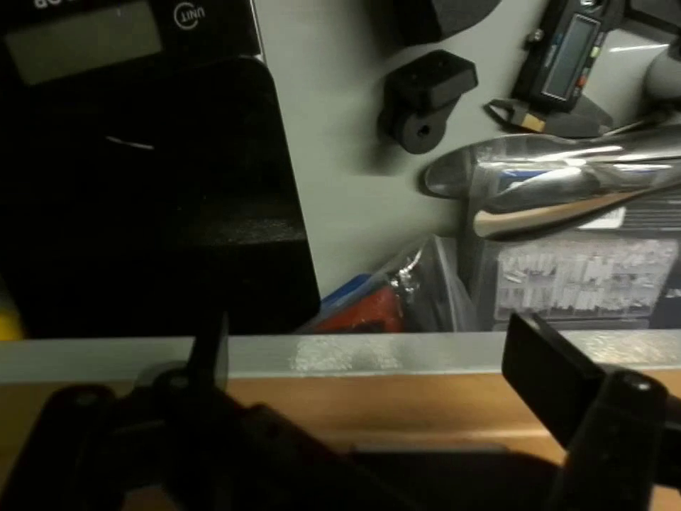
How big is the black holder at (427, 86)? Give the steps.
True size ≈ 4.9 cm
Edges: (394, 139), (450, 53)
Apparent size = √((450 − 394)² + (139 − 53)²) = 103 px
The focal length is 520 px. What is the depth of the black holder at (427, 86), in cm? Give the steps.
Depth = focal length × true size / apparent size = 520 × 4.9 / 103 = 24.7 cm
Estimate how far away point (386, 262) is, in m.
0.313
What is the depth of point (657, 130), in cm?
28.8
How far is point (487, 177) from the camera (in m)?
0.284
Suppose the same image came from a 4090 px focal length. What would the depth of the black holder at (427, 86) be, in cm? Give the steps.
Depth = focal length × true size / apparent size = 4090 × 4.9 / 103 = 194.6 cm
